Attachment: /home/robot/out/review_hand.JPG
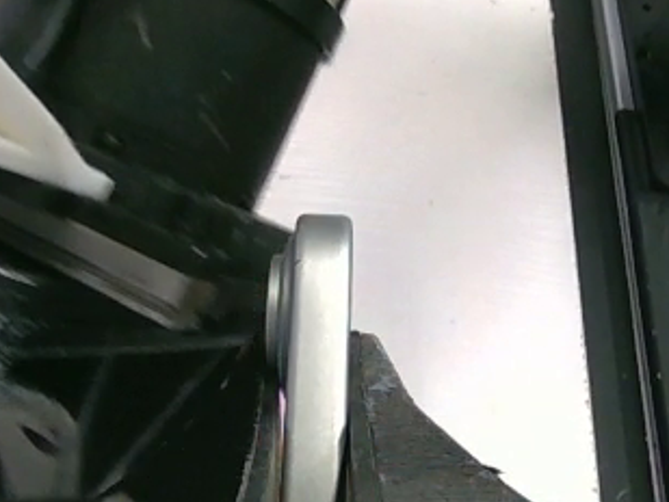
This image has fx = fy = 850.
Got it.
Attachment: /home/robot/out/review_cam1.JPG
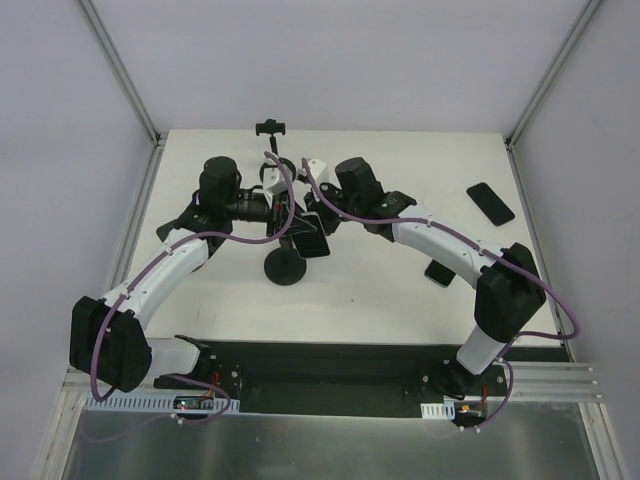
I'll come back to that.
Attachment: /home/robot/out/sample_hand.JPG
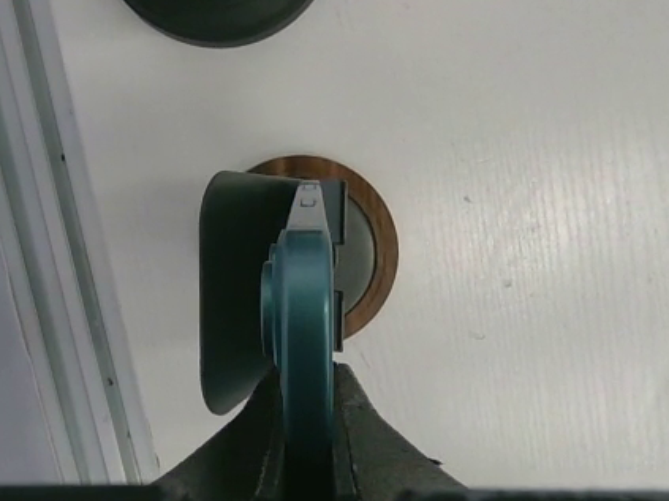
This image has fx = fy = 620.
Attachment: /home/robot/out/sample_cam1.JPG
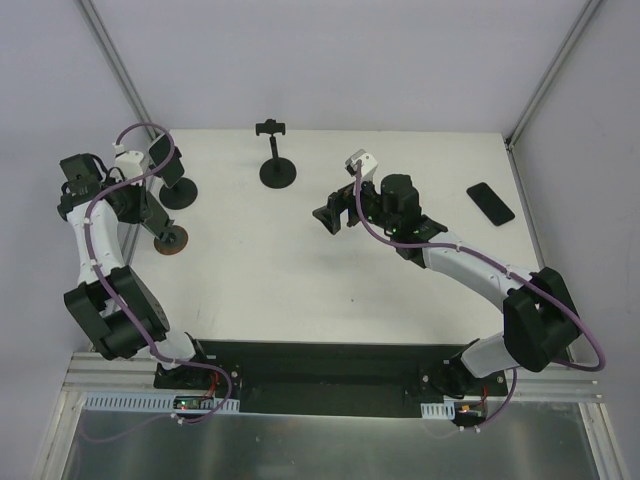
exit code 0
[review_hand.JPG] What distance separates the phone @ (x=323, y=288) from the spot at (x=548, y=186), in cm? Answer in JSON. {"estimate_cm": 40.8}
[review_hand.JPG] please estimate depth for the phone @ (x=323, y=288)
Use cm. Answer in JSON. {"estimate_cm": 11.2}
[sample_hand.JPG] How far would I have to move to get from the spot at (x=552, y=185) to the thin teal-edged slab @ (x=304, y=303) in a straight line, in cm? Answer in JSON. {"estimate_cm": 23.7}
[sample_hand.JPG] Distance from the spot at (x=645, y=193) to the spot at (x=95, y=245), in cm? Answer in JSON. {"estimate_cm": 27.3}
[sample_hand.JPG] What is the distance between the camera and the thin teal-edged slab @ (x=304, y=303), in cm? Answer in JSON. {"estimate_cm": 10.0}
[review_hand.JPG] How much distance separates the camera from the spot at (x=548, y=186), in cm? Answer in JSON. {"estimate_cm": 49.8}
